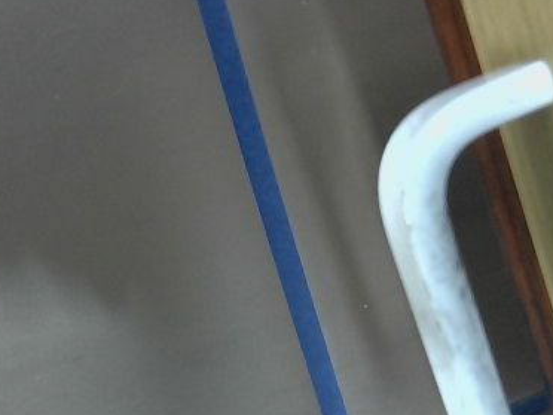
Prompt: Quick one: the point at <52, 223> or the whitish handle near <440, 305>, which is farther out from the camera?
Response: The point at <52, 223>, I'd say.

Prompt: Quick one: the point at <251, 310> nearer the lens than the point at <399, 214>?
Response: no

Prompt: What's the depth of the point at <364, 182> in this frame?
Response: Approximately 27.1cm.

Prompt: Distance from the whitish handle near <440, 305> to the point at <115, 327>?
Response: I get 16.4cm.

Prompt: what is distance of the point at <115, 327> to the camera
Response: Somewhere near 25.0cm.

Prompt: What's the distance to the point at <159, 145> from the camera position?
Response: The depth is 24.9cm.

